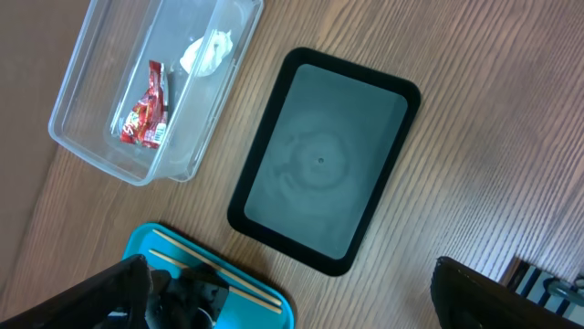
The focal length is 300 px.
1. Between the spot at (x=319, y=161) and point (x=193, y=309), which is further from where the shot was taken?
the spot at (x=319, y=161)
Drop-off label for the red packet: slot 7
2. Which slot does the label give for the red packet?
Slot 7
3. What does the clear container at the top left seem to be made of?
Clear plastic
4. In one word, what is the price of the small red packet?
Unknown
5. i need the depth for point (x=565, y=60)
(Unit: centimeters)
36.0 centimetres
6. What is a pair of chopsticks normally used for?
Picking up and eating food
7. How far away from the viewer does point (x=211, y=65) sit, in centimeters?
43.3 centimetres
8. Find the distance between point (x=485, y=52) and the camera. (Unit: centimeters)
38.0 centimetres
